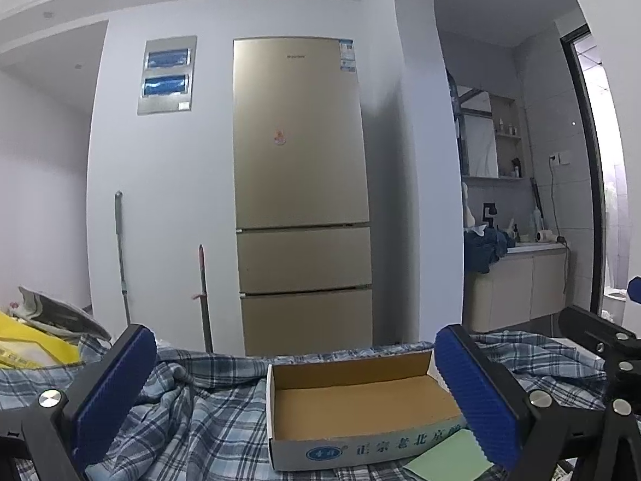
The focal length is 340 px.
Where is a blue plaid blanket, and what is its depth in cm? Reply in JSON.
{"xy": [191, 404], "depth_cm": 36.4}
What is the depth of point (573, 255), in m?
1.581
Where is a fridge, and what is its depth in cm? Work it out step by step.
Pixel: (303, 241)
Edge pixels: (235, 198), (366, 191)
Apparent span = √((366 - 235)² + (198 - 191)²) = 131 px
Real span ≈ 51.2 cm
Distance from the camera = focal length · real span / apparent span = 340 · 51.2 / 131 = 132.9 cm
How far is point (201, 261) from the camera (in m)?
1.430
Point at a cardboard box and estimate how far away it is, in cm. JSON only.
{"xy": [361, 411], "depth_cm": 35.5}
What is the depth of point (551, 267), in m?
1.466
